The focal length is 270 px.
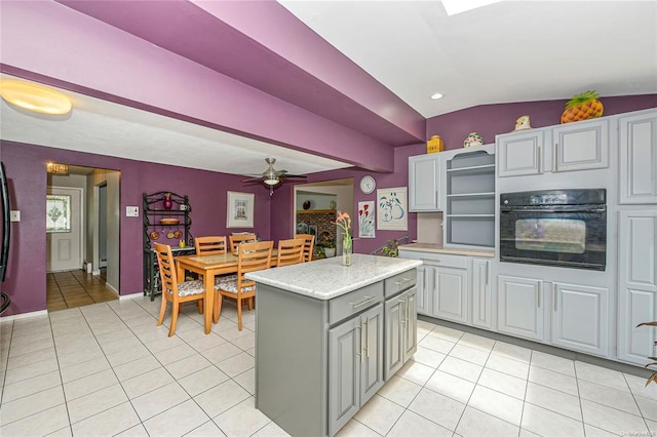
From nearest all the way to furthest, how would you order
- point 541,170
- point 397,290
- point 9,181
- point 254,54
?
point 254,54, point 397,290, point 541,170, point 9,181

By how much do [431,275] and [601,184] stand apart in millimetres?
1684

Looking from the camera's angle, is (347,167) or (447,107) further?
(347,167)

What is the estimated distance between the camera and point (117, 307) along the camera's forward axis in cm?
385

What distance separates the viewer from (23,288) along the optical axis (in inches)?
133

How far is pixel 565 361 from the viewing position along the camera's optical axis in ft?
7.92

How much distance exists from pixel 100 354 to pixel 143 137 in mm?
2286

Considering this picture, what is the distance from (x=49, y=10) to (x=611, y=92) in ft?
13.7

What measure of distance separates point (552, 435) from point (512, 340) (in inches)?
49.7

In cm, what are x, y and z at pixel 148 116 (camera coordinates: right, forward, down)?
(-155, 232, -88)

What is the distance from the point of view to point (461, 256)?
2920mm

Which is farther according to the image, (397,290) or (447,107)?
(447,107)

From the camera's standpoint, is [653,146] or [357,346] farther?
[653,146]

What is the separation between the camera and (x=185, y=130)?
2785mm

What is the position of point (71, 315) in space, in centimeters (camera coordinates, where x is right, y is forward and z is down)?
(-333, 348, 126)

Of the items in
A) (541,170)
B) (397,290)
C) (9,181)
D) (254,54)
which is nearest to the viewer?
(254,54)

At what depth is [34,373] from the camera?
2174mm

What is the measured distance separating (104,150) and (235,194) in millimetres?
2444

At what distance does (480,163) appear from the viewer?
330 centimetres

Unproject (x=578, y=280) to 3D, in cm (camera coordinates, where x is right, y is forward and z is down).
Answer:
(219, 235, 54)

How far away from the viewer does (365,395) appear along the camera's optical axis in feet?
5.63

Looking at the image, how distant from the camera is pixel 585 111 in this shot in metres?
2.39

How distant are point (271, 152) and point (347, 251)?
85.3 inches
